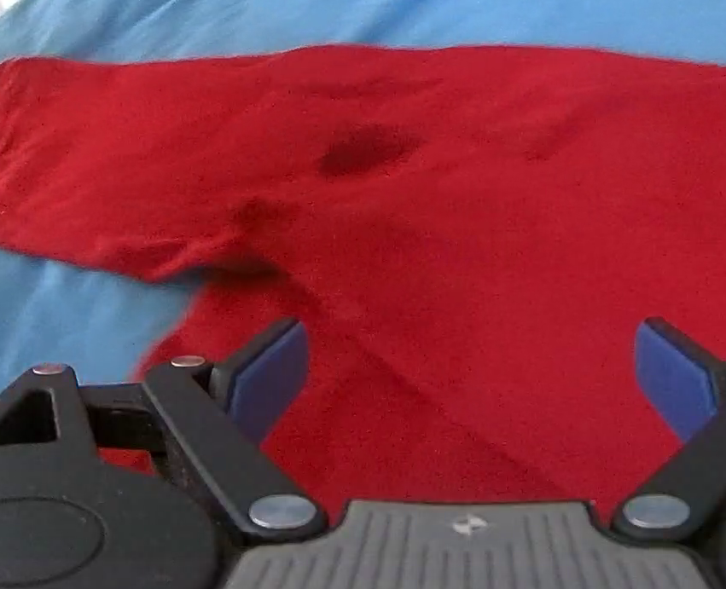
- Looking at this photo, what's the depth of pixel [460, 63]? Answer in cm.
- Roughly 30.4 cm
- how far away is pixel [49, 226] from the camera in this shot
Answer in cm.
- Roughly 30.3 cm
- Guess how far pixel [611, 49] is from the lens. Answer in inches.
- Roughly 11.4 in
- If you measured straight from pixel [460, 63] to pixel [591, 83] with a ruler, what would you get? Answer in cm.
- Roughly 6.8 cm
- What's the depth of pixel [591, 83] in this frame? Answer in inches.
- Roughly 11.0 in
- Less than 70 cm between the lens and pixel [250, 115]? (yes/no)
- Yes
